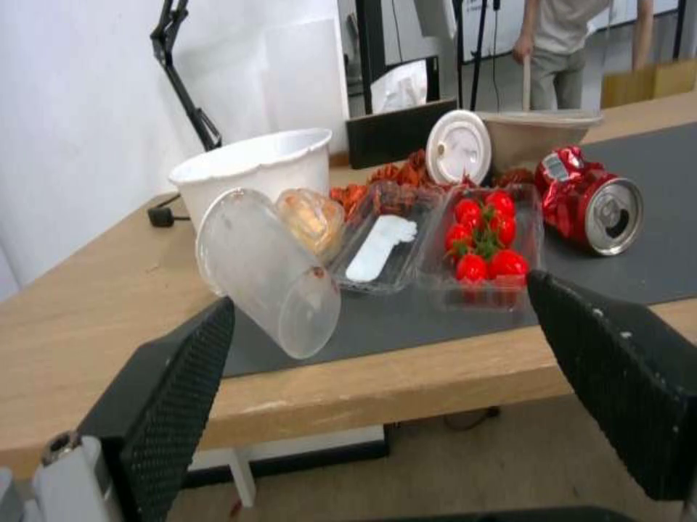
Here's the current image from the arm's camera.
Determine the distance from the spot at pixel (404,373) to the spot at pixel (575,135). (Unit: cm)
33.6 centimeters
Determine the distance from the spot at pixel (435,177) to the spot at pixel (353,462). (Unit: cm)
86.2 centimeters
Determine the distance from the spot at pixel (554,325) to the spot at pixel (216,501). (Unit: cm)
124.0 centimeters
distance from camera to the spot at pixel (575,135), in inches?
16.6 inches
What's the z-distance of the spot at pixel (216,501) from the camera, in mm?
1111 millimeters
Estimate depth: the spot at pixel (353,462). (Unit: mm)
1143 millimeters
